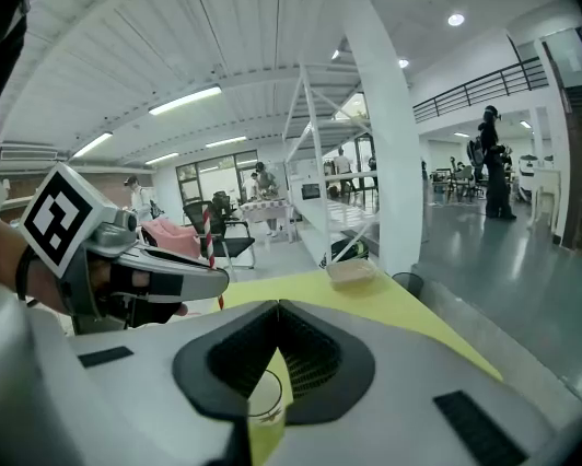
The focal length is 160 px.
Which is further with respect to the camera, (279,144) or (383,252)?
(279,144)

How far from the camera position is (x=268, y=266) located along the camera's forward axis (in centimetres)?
220.3

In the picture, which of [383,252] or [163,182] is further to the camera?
[163,182]

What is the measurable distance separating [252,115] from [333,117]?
103.04 inches

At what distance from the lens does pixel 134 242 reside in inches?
5.37

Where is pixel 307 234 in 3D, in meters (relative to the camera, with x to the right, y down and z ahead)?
(0.285, 0.030, 2.764)

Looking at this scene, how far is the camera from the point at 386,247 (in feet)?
3.938

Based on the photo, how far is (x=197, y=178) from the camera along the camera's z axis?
4377 mm

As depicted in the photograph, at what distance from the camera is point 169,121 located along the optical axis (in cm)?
264.6

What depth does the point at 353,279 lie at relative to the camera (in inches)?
20.09

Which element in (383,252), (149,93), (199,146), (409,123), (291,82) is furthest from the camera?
(199,146)

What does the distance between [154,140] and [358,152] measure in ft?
23.179

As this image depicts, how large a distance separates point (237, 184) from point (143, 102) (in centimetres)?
323.2

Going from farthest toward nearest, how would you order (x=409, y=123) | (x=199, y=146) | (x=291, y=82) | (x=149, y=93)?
(x=199, y=146) → (x=291, y=82) → (x=149, y=93) → (x=409, y=123)

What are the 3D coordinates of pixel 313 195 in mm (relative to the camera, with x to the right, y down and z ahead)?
(832, -1373, 5918)

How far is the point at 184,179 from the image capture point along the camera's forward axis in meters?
4.307

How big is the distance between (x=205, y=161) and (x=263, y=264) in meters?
3.949

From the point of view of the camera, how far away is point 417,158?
0.925 metres

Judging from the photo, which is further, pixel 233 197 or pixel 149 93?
pixel 233 197

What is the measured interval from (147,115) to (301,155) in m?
2.901

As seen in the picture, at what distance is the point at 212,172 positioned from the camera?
4.429m

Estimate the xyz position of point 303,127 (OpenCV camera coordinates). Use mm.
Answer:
(215, -1604, 2231)

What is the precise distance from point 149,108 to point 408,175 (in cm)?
334.9
